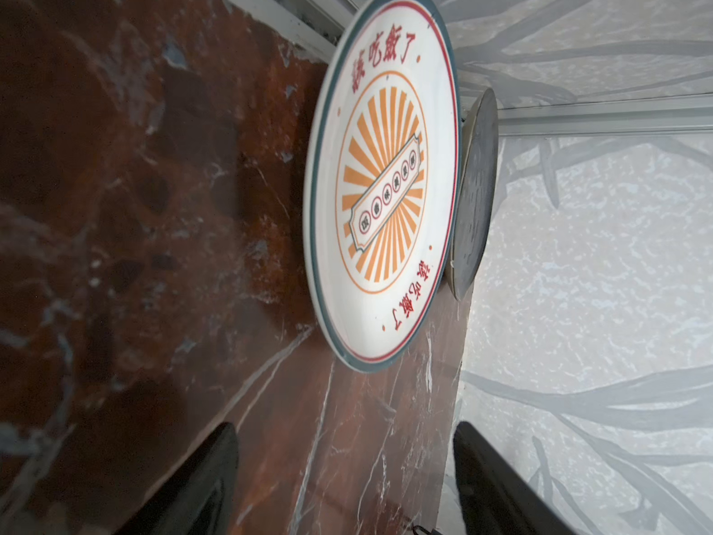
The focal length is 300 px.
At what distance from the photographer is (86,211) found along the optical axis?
2.56 inches

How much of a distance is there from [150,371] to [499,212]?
1.678 ft

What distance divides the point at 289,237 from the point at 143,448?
7.7 centimetres

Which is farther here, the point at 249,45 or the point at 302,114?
the point at 302,114

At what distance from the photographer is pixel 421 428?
36.1 centimetres

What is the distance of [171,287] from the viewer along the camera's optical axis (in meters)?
0.084

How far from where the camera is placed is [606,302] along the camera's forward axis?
44.1 centimetres

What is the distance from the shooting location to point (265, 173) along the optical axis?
105 mm

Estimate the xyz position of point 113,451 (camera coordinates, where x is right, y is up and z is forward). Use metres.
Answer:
(-0.063, -0.045, 0.077)

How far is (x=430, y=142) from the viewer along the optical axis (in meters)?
0.204

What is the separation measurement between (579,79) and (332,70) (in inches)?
14.39

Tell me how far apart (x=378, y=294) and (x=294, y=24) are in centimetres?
13.0

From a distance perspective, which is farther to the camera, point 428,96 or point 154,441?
point 428,96

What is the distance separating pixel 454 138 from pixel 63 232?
0.740ft

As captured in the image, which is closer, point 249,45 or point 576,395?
point 249,45

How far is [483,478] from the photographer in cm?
7.4

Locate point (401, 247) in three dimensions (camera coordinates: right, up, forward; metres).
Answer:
(0.029, 0.012, 0.202)

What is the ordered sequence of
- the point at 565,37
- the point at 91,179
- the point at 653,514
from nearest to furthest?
the point at 91,179, the point at 565,37, the point at 653,514

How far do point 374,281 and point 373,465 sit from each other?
159 millimetres

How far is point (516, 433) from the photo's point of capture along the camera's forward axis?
529mm

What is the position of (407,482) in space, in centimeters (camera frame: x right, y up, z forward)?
(5.7, -22.8, 34.9)

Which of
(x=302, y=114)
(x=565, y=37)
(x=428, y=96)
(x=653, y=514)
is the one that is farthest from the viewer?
(x=653, y=514)

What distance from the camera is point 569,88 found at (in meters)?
0.359
